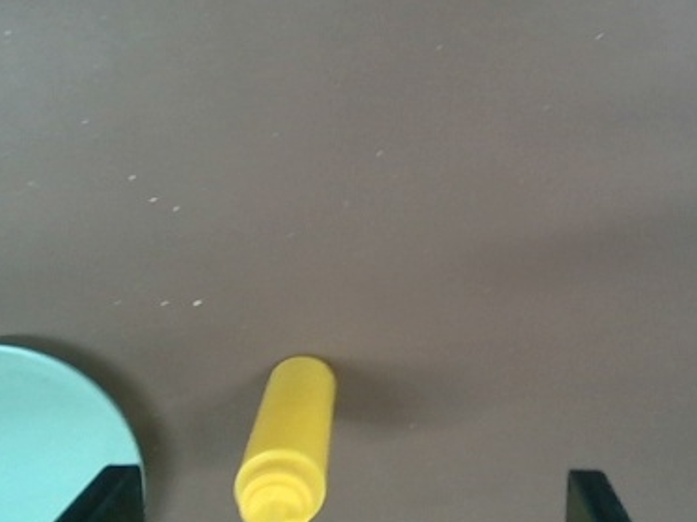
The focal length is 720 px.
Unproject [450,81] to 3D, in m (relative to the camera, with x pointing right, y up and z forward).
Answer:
(0.066, 0.117, 0.460)

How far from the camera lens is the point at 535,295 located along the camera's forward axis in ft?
1.62

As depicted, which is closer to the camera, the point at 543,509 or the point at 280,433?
the point at 280,433

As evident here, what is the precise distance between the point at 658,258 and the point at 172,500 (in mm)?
397

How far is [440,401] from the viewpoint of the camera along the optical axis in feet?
1.71

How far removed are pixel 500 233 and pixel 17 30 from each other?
0.34m

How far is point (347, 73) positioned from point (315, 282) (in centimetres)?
14.3

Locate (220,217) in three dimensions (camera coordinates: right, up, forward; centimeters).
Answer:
(-8.5, 3.0, 49.6)

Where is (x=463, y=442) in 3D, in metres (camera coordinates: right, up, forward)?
(0.085, -0.132, 0.528)

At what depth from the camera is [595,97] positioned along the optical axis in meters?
0.46

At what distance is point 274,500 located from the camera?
15.06 inches

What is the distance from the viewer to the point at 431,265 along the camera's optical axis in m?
0.49

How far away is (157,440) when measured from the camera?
54.8 centimetres

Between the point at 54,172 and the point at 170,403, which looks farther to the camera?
the point at 170,403

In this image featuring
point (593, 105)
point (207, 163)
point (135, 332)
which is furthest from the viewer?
point (135, 332)

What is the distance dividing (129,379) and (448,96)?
30.1 centimetres

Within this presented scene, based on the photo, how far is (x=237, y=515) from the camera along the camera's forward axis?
1.838 ft

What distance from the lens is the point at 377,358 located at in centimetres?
51.6

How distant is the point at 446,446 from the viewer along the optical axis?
0.53 meters

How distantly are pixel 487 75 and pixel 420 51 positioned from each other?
0.152 feet

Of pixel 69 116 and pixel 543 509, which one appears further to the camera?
pixel 543 509

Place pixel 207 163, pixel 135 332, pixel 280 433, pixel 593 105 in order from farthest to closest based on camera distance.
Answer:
pixel 135 332 > pixel 207 163 > pixel 593 105 > pixel 280 433

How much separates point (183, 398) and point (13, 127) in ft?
0.71
